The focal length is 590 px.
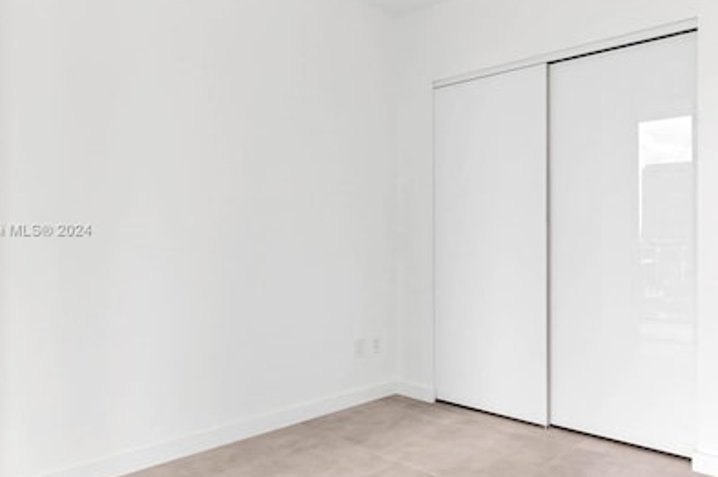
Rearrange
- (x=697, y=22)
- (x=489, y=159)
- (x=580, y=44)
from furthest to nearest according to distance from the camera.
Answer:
(x=489, y=159), (x=580, y=44), (x=697, y=22)

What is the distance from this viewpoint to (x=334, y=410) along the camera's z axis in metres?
3.72

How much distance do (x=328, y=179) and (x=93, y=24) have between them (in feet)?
4.78

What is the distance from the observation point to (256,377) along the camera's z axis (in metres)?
3.35

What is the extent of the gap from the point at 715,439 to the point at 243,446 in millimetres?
2323

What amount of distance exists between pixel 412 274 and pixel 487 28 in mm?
1681

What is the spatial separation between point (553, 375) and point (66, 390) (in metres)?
2.43

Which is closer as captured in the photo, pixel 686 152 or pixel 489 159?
pixel 686 152

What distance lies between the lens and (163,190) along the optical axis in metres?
3.01

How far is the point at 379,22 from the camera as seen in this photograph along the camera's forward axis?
4.02 metres

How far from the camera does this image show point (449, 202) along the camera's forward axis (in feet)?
12.6

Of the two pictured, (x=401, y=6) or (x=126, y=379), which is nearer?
(x=126, y=379)

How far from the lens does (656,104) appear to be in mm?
2792

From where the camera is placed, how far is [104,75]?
284 cm

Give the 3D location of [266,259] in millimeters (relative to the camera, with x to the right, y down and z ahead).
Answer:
(-498, 115, 3395)

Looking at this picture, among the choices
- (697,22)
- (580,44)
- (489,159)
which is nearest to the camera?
(697,22)

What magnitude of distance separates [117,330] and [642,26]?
9.57 ft

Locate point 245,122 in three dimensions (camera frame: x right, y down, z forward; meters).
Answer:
(-0.60, -0.63, 3.30)

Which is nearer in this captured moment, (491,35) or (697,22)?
(697,22)

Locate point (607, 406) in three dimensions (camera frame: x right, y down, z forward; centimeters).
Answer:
(134, 91, 301)

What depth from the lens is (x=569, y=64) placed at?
125 inches

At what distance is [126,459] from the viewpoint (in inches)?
113

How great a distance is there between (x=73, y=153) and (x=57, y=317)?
710 millimetres
